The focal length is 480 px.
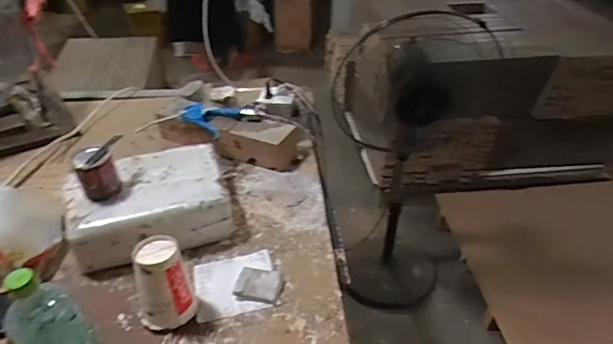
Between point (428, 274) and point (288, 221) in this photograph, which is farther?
point (428, 274)

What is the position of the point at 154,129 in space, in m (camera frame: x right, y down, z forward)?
(-0.361, -0.102, 1.136)

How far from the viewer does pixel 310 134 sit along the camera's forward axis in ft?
3.481

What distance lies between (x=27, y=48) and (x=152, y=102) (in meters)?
0.296

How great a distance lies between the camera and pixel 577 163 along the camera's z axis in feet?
6.863

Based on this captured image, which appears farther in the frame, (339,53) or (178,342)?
(339,53)

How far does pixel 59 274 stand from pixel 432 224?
1377mm

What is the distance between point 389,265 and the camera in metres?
1.723

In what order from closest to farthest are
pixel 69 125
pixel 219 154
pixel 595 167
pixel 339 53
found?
pixel 219 154 < pixel 69 125 < pixel 595 167 < pixel 339 53

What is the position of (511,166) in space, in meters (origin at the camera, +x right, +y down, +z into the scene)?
(0.873, -0.024, 2.039)

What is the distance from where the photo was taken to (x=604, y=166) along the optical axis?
2094mm

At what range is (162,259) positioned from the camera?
662mm

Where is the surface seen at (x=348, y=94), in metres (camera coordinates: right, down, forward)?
(0.214, -0.399, 2.464)

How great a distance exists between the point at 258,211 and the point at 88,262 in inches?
11.99

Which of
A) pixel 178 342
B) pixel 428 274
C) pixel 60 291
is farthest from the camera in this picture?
pixel 428 274

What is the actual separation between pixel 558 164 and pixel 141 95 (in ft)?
5.703

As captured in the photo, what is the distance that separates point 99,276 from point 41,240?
11.4 cm

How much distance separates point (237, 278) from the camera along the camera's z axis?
2.557 feet

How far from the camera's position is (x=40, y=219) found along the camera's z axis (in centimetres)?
80.3

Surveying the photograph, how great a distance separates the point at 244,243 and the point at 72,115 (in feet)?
2.274

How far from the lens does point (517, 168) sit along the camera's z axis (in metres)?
2.053

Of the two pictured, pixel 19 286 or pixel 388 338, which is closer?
pixel 19 286

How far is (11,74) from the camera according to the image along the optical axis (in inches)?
45.37
